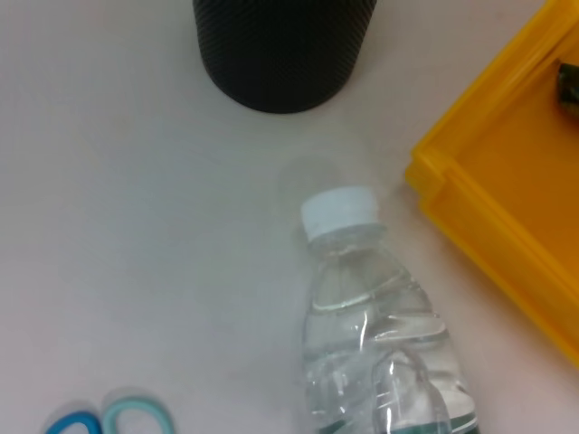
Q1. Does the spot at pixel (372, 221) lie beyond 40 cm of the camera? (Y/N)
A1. N

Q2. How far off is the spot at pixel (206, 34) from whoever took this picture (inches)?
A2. Approximately 9.2 in.

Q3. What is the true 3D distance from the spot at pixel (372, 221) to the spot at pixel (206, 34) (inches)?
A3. Close to 4.2 in.

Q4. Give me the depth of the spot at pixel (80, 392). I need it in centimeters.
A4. About 22.7 cm from the camera.

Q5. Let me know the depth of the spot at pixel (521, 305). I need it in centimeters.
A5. 21.2 cm from the camera.

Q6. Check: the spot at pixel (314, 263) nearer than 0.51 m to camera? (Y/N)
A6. Y

